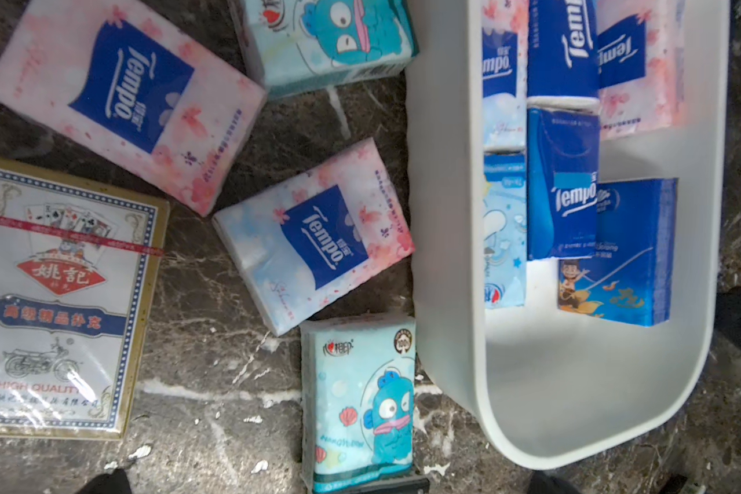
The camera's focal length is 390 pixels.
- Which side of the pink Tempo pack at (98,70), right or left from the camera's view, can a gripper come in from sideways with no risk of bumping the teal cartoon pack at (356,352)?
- Left.
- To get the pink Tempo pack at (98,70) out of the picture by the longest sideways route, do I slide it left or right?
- Right.
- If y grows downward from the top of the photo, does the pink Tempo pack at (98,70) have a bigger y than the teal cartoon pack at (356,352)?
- No.
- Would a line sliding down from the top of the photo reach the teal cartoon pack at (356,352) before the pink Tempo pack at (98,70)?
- No.
